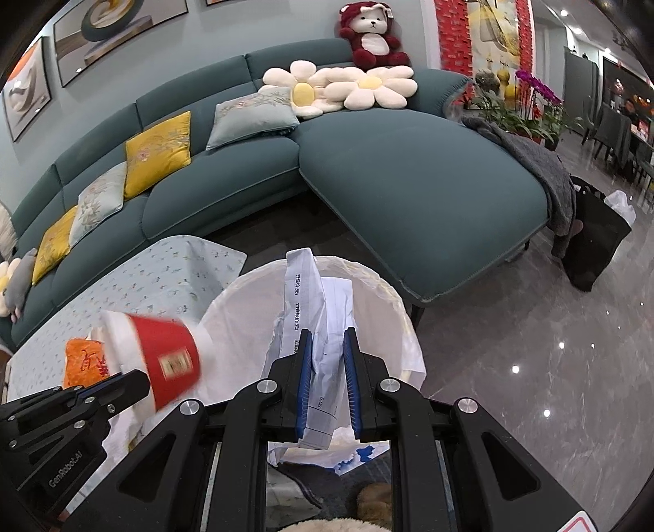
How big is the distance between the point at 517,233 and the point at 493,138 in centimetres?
41.2

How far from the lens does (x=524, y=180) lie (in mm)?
515

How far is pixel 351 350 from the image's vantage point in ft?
0.337

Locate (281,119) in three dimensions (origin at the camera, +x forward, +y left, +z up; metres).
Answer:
(0.917, 0.202, 0.660)

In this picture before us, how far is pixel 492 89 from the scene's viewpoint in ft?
4.247

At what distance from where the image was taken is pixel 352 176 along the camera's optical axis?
0.623 meters

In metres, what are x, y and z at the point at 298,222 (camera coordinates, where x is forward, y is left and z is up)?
(1.169, 0.142, 0.247)

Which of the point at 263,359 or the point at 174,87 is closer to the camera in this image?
the point at 263,359

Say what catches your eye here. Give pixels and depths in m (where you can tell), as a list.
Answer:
- black bag (592, 242)
- bin (388, 310): 0.279 m

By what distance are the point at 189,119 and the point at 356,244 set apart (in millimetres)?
1085

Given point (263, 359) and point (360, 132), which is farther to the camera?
point (360, 132)

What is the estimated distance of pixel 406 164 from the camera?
0.599 meters

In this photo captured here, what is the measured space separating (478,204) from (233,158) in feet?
2.830

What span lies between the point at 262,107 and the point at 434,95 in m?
0.844

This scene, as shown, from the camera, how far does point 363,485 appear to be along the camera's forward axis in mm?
460

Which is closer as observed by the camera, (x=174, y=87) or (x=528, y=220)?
(x=528, y=220)

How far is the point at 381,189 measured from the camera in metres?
0.550

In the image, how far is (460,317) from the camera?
2.385 ft
